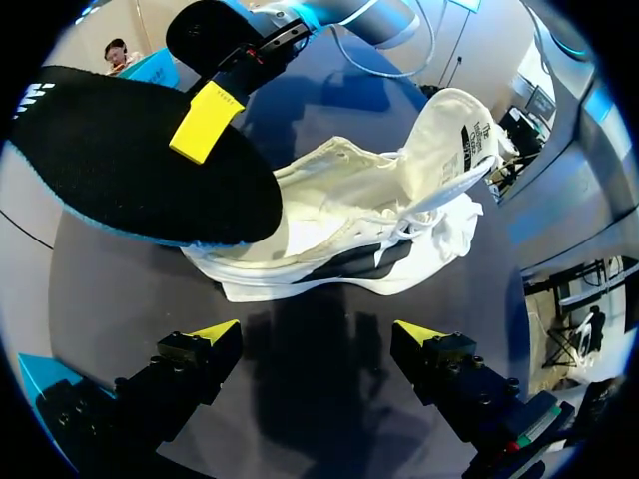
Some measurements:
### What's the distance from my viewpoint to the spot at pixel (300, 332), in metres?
Approx. 0.189 metres.

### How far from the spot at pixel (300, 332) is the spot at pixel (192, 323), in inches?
Approx. 4.6 inches.

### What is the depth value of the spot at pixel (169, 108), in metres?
Approx. 0.070 metres.

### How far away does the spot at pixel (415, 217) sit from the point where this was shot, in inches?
Approx. 4.9 inches.

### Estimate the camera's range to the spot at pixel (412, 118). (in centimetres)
Approx. 31.8 centimetres.

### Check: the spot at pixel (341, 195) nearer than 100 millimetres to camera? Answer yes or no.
No.

